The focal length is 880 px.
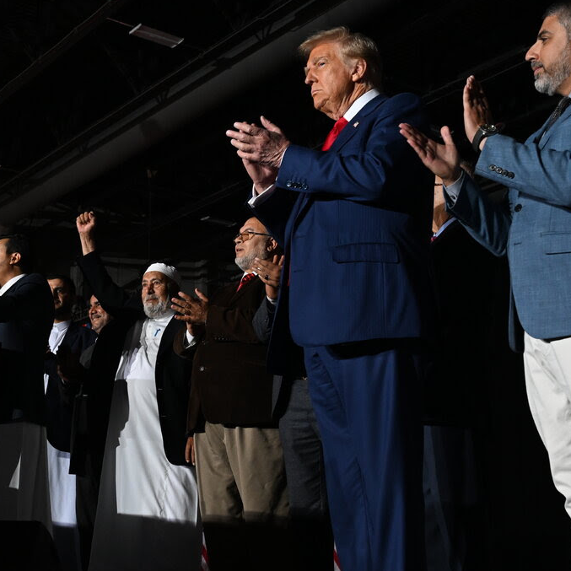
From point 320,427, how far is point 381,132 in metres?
0.72

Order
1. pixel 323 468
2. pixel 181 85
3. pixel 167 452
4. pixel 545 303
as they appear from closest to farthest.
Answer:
pixel 545 303 < pixel 323 468 < pixel 167 452 < pixel 181 85

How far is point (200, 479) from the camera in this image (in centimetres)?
362

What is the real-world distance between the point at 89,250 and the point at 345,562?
6.77ft

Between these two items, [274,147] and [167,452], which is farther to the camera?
[167,452]

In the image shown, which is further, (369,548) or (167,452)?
(167,452)

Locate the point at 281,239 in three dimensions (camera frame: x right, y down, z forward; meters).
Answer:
(-0.01, -0.12, 2.34)

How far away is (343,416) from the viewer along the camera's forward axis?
207cm

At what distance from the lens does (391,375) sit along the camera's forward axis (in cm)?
199

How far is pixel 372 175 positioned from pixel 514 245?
35cm

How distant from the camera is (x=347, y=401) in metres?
2.03

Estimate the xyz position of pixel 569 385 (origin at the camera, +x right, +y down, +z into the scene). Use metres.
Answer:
(0.58, 0.20, 1.83)

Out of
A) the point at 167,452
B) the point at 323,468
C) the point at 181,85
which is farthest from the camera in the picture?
the point at 181,85

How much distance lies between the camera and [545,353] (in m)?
1.91

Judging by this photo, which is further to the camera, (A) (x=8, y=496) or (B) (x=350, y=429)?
(A) (x=8, y=496)

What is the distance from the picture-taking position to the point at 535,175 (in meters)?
1.85

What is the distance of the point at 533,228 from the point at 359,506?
2.36 ft

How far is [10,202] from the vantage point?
11635 millimetres

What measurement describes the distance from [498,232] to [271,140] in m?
0.59

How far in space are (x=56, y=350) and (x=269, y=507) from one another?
1.82 m

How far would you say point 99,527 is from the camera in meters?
4.08

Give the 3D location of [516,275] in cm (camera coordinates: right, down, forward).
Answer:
(51, -2, 197)

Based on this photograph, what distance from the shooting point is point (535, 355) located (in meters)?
1.96
